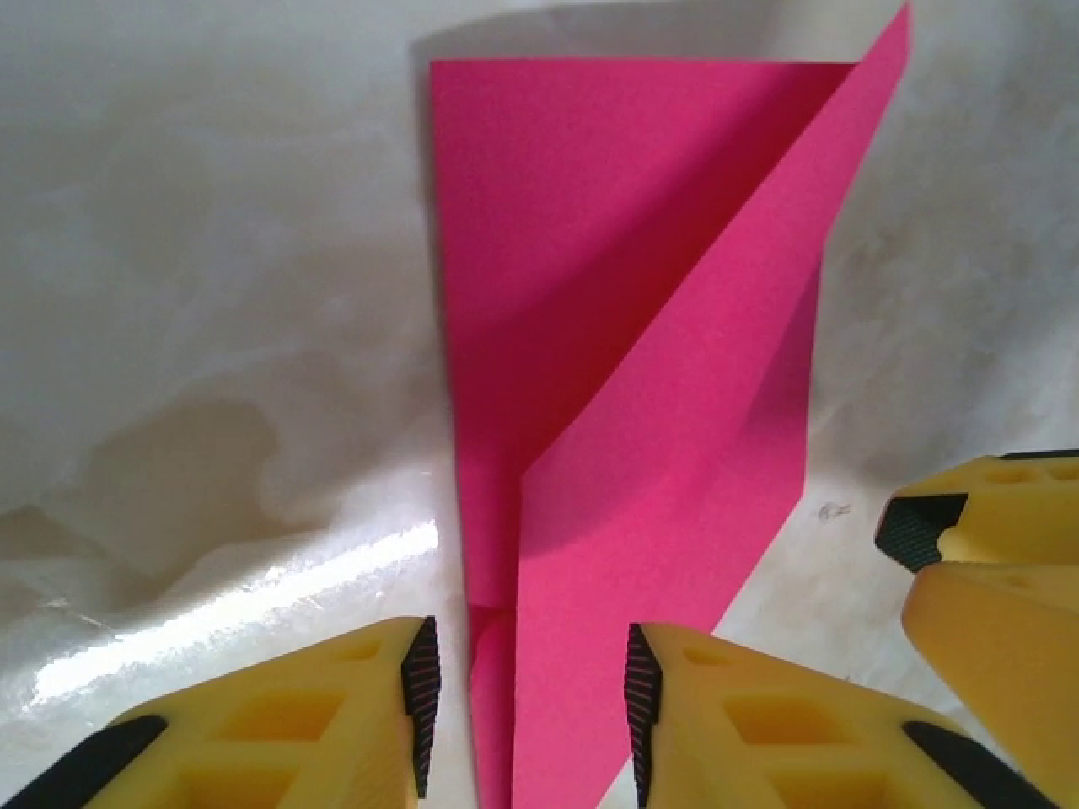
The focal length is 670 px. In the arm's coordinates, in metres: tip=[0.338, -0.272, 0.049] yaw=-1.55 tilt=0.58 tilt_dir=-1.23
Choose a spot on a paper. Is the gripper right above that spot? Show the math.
Paper: pixel (590, 708)
Spot straight below the gripper: (437, 555)
Offset right in the picture ≈ 0.033 m
Offset up in the picture ≈ -0.046 m
Picture right, in the arm's axes = (cos(yaw), sin(yaw)) = (cos(-1.55), sin(-1.55)) = (0.021, -1.000)
Picture up, in the arm's axes = (-sin(yaw), cos(yaw)) = (1.000, 0.021)
Move = offset right · picture right + offset up · picture up = 0.033 · (0.021, -1.000) + (-0.046) · (1.000, 0.021) = (-0.045, -0.034) m
New position = tip + move = (0.338, -0.272) + (-0.045, -0.034) = (0.293, -0.306) m
Distance to move = √((-0.045)² + (-0.034)²) = 0.056 m
Lined up (within 0.02 m)? 0.056 ≥ 0.02, so no
